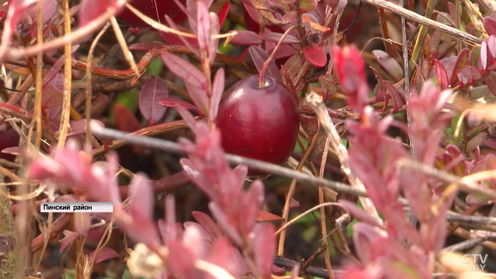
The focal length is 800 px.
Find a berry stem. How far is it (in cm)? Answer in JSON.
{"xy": [273, 54], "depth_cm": 15.4}
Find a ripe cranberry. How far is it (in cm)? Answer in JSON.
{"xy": [259, 121], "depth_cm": 14.7}
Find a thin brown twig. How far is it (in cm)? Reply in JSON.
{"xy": [340, 150], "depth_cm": 12.0}
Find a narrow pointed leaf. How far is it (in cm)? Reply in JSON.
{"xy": [217, 93], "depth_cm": 12.0}
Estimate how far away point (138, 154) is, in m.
0.226
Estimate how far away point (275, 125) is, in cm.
14.8
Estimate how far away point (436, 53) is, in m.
0.172
